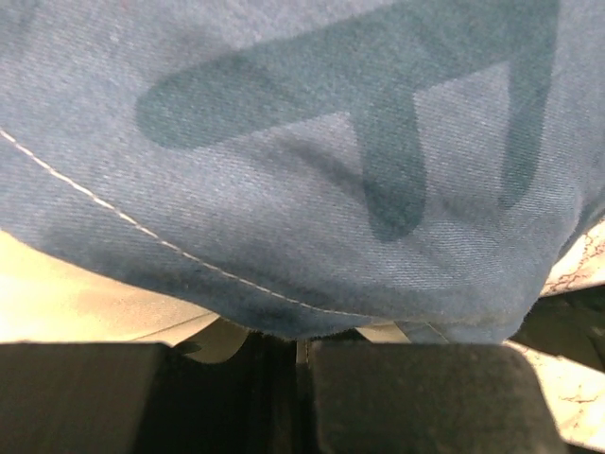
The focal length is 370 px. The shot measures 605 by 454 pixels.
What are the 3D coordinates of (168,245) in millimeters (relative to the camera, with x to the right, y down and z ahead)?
(-26, 2, 69)

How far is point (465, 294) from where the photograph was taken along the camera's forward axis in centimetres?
9.3

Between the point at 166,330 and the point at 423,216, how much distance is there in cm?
6.9

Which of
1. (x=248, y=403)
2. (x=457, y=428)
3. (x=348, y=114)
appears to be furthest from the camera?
(x=348, y=114)

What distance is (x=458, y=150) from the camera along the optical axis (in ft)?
0.265

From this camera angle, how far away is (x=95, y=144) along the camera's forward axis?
0.065m

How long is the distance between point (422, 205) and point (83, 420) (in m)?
0.073

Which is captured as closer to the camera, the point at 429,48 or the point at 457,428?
the point at 457,428

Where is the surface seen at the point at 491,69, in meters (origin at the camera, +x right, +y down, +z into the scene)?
(0.040, -0.035, 0.079)

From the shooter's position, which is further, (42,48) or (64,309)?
(64,309)

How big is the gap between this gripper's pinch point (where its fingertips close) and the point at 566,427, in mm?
248

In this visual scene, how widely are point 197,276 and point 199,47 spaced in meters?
0.043

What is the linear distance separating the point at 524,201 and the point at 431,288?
3.2 centimetres

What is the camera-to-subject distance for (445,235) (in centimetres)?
8.7

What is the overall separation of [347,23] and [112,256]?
0.209 ft

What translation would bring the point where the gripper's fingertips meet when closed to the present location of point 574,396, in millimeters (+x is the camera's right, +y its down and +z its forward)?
(199, 99, 112)

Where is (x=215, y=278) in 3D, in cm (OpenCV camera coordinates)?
(-1.8, 0.9, 7.5)

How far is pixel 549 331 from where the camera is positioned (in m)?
0.192

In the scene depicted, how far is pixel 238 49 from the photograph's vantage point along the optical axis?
0.224 feet

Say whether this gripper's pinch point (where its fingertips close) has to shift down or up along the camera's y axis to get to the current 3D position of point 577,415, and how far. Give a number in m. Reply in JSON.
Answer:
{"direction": "down", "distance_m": 0.112}

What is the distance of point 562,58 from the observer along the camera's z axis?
0.084 meters

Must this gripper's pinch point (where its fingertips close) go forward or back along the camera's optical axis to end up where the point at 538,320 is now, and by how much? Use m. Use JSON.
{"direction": "forward", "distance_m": 0.047}

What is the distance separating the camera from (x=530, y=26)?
0.079 meters

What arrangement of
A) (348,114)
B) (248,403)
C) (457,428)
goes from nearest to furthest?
(457,428) → (248,403) → (348,114)

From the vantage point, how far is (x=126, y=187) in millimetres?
66
